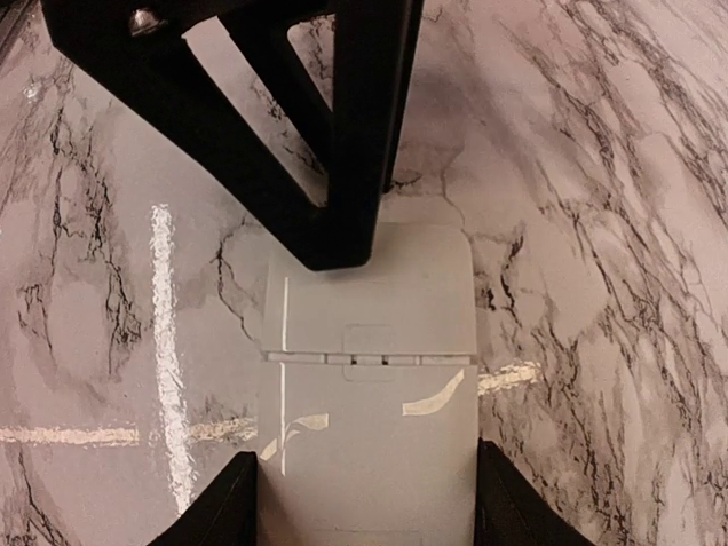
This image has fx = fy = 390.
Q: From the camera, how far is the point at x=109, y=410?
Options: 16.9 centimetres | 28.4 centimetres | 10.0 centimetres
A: 10.0 centimetres
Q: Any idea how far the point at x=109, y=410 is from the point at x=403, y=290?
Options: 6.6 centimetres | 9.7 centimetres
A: 9.7 centimetres
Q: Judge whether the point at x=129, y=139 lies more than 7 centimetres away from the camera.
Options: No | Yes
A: Yes
